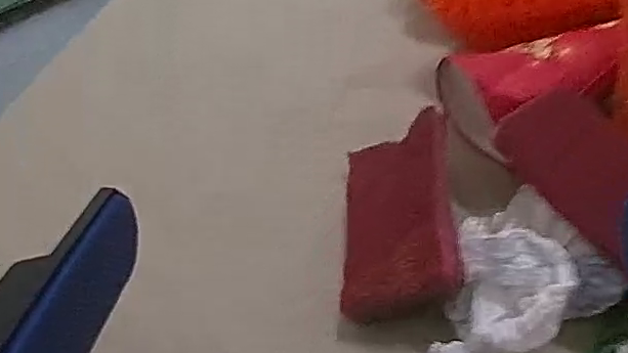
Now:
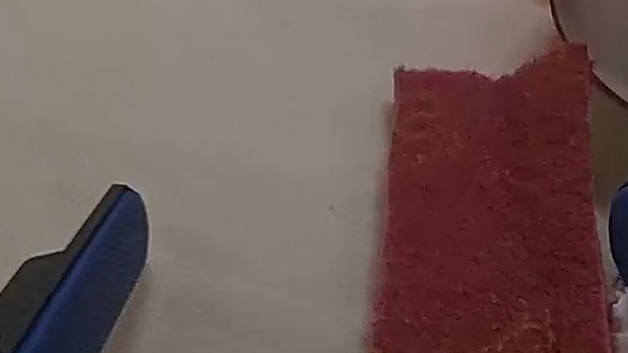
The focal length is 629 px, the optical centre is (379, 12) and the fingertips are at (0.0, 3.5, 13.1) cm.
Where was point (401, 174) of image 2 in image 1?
[349, 201]
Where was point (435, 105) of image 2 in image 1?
[369, 164]
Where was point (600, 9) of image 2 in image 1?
[460, 104]
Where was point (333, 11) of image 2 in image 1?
[318, 124]
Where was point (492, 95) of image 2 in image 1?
[397, 150]
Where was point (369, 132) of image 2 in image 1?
[337, 188]
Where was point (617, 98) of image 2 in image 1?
[483, 153]
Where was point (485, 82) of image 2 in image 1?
[394, 145]
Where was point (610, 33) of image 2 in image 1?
[467, 116]
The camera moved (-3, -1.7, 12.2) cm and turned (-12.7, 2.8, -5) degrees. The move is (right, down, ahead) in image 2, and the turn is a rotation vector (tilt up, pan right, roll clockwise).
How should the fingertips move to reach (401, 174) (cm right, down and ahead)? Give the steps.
In image 1: (349, 201)
Lens distortion: small
Without the rotation = (349, 201) rotated by (12.7, -2.8, 5) degrees = (310, 52)
Disparity in y = 52 - 174 = -122 px
Pixels from centre = 52 - 12 = 40 px
Depth = (focal length · move down - pixels from centre · move ahead) / disparity = (629 · (-1.7) - 40 · 12.2) / (-122) = (-1069.3 - 488) / (-122) = -1557.3 / (-122) = 12.8 cm
Right of the camera = (x - centre x) · depth / focal length = (401 - 379) · 12.8 / 629 = 0.4 cm
Down from the camera = (y - centre y) · depth / focal length = (174 - 12) · 12.8 / 629 = 3.3 cm
From the fingertips = (right, down, depth) - fingertips = (0.4, 3.3, 12.8) - (0.0, 3.5, 13.1) = (0.4, -0.2, -0.3) cm
Would the fingertips close on that exact spot? yes
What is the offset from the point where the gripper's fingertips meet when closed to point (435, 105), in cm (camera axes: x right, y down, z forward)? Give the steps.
In image 1: (369, 164)
Lens distortion: small
Without the rotation = (369, 164) rotated by (12.7, -2.8, 5) degrees = (332, 19)
Disparity in x = 332 - 435 = -103 px
Pixels from centre = 332 - 379 = -47 px
Depth = (focal length · move right - pixels from centre · move ahead) / disparity = (629 · (-3) - (-47) · 12.2) / (-103) = (-1887 - (-573.4)) / (-103) = -1313.6 / (-103) = 12.8 cm
Right of the camera = (x - centre x) · depth / focal length = (435 - 379) · 12.8 / 629 = 1.1 cm
Down from the camera = (y - centre y) · depth / focal length = (105 - 12) · 12.8 / 629 = 1.9 cm
From the fingertips = (right, down, depth) - fingertips = (1.1, 1.9, 12.8) - (0.0, 3.5, 13.1) = (1.1, -1.6, -0.3) cm
Would the fingertips close on that exact spot? maybe
